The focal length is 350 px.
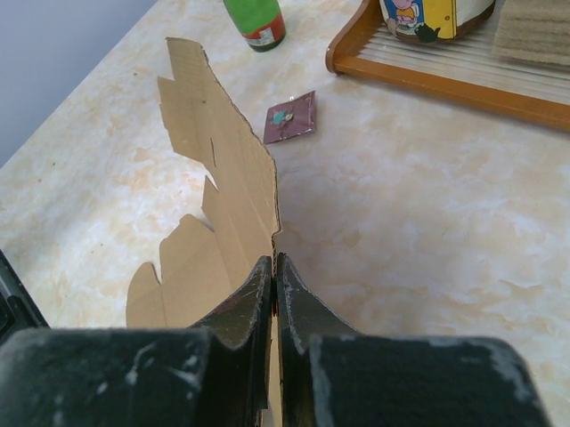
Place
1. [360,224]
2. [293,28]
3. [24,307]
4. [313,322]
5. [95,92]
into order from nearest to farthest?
1. [313,322]
2. [360,224]
3. [24,307]
4. [293,28]
5. [95,92]

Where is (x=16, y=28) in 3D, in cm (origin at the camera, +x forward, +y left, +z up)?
(63.4, 49.2, 34.6)

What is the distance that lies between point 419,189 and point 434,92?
10.4cm

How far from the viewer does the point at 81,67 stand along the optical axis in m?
0.730

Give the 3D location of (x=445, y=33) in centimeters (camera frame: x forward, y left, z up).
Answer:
(36.3, -16.9, 19.3)

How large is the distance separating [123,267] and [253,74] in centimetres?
31.9

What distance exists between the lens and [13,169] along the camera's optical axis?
2.103ft

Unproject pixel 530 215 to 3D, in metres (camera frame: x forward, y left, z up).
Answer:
(0.283, -0.201, 0.001)

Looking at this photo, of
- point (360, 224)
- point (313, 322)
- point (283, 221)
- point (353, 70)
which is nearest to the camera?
point (313, 322)

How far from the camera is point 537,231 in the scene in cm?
27.6

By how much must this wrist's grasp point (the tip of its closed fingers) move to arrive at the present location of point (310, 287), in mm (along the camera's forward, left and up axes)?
(176, -27, -46)

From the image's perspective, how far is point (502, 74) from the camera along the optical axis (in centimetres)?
35.1

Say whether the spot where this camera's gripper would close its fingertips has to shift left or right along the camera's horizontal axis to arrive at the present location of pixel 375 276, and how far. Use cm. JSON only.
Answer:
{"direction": "right", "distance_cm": 8.3}

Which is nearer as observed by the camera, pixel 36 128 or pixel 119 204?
pixel 119 204

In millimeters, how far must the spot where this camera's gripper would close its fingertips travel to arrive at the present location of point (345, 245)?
192

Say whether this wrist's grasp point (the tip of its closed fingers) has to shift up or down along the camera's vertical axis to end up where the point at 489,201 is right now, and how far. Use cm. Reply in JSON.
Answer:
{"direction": "up", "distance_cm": 3.3}

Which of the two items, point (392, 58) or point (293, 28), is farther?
point (293, 28)

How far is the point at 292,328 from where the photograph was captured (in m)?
0.076

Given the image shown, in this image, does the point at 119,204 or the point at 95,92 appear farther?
the point at 95,92

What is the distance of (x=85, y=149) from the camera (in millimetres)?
581

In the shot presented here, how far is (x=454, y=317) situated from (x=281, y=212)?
0.627ft

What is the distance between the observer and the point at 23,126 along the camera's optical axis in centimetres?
70.0

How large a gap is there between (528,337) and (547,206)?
10.8cm

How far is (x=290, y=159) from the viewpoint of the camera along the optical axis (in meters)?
0.405

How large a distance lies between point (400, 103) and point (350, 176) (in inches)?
4.10

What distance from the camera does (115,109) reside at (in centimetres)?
60.3

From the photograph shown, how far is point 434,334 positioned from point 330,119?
257mm
